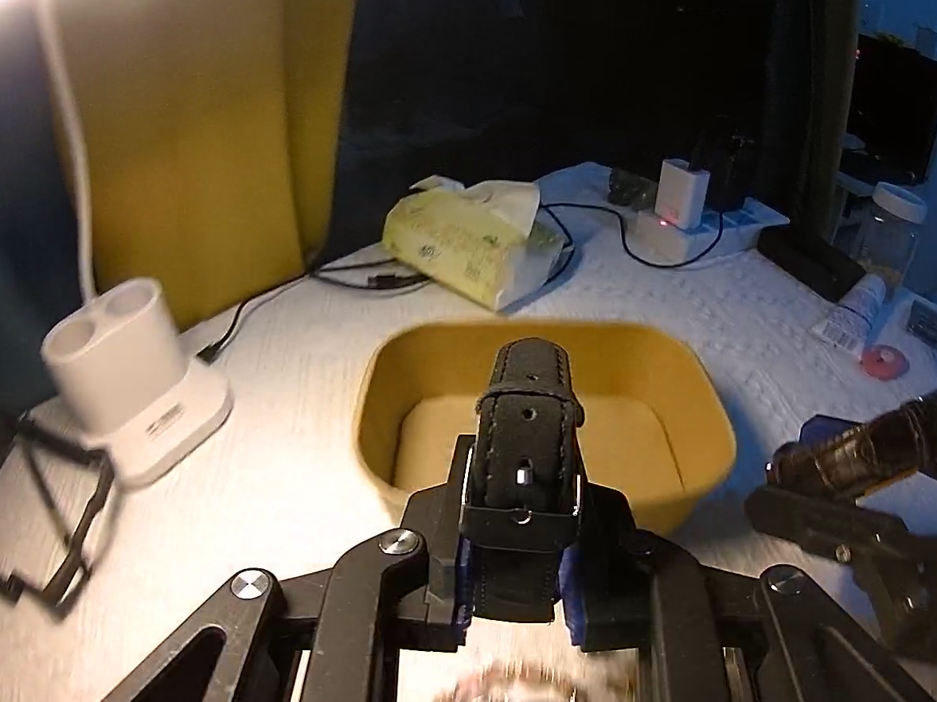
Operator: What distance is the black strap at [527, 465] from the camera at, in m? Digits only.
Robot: 0.076
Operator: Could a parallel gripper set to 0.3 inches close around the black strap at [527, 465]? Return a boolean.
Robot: false
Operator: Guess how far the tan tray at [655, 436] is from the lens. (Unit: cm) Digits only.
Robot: 26.3
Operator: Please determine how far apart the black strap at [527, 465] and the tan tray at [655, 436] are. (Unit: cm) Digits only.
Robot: 20.7
